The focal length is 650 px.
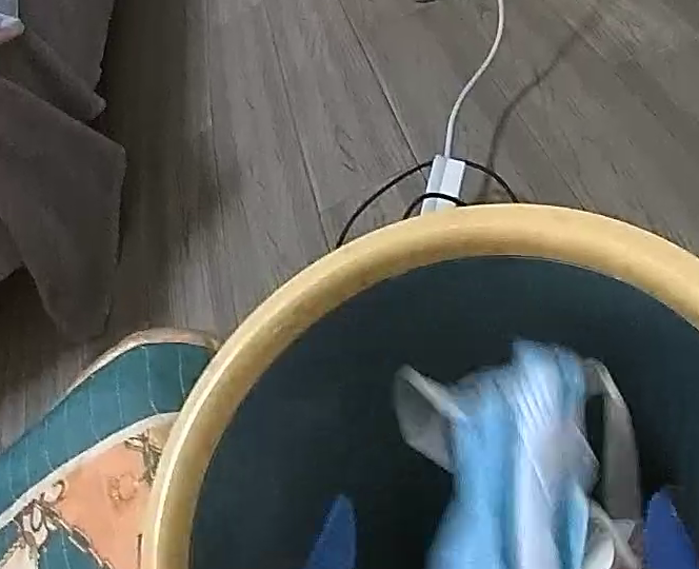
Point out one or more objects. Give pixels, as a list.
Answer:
- blue face mask [508, 532]
- cord [500, 6]

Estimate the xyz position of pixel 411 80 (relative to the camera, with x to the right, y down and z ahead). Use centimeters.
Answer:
(6.7, -24.8, 75.9)

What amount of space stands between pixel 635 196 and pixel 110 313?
620 millimetres

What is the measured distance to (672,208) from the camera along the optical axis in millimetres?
508

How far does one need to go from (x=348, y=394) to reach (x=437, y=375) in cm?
4.3

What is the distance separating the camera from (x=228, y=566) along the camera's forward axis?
9.99 inches

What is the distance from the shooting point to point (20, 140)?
707 millimetres

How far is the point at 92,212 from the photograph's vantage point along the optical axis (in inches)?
31.45

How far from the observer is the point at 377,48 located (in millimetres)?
832

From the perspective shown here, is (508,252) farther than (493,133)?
No

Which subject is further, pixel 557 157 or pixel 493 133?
pixel 493 133

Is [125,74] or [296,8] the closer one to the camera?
[296,8]

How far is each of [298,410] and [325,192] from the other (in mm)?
452

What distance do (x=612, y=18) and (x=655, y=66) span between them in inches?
4.35

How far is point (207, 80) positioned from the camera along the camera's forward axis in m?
0.997

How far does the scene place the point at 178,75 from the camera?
3.489 ft

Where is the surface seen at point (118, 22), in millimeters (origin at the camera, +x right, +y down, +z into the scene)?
(-586, -629, 1417)

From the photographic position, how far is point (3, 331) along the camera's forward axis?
2.949 feet
